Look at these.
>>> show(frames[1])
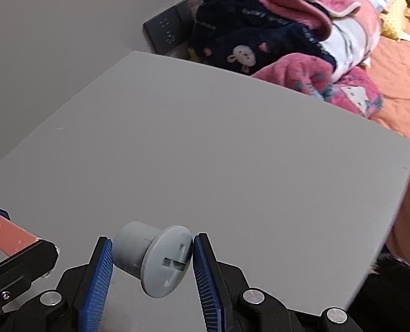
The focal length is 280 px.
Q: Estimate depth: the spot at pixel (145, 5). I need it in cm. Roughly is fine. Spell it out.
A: Forty-eight centimetres
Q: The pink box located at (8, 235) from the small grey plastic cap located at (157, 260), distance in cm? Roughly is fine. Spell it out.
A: Ten centimetres
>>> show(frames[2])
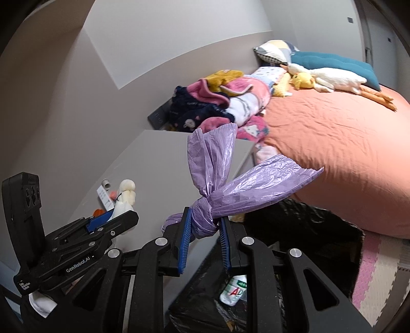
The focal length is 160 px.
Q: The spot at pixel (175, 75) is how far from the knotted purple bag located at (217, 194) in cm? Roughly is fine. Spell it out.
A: Seventy-five centimetres
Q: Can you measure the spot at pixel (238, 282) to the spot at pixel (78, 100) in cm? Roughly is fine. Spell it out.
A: Seventy-nine centimetres
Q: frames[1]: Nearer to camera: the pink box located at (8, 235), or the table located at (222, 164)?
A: The pink box
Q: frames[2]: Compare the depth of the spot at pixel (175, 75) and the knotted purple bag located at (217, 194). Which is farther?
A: The spot at pixel (175, 75)
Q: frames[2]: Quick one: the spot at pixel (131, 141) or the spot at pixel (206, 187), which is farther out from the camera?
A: The spot at pixel (131, 141)
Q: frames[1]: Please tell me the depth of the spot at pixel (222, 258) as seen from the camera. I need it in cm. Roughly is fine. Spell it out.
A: Twenty-two centimetres
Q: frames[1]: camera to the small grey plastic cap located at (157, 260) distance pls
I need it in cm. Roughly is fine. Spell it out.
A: Ten centimetres
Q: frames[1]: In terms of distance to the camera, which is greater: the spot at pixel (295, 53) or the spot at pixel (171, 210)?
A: The spot at pixel (295, 53)
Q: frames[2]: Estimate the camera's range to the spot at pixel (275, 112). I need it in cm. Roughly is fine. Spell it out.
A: Eighty-six centimetres
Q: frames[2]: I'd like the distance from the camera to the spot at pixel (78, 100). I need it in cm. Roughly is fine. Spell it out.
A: Thirty-eight centimetres
